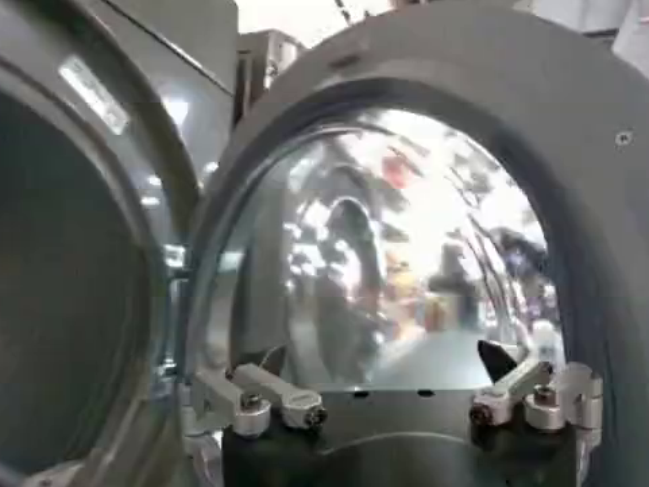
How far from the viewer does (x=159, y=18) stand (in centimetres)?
49.4

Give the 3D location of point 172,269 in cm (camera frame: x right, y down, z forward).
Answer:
(-16.7, 2.9, 51.2)

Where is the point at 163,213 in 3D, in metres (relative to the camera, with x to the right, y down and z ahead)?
(-0.175, -0.033, 0.510)

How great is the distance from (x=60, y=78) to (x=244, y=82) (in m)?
0.318

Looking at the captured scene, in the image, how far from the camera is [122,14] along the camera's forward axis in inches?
17.63

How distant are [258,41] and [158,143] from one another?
1.057 ft

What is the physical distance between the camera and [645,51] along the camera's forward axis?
4565mm

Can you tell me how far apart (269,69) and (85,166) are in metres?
0.364

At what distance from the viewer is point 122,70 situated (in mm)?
452

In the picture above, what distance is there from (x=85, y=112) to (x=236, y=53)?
0.256 metres

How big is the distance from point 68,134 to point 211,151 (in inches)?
7.12

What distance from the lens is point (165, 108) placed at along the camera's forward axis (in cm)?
49.5

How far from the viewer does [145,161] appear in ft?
1.597

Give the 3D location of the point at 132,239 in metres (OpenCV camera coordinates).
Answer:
(-0.200, -0.004, 0.488)

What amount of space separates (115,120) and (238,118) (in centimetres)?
24.6

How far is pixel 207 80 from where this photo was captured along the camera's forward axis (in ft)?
1.858

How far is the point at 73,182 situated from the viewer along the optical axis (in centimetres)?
46.2

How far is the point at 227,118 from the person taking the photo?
1.993ft
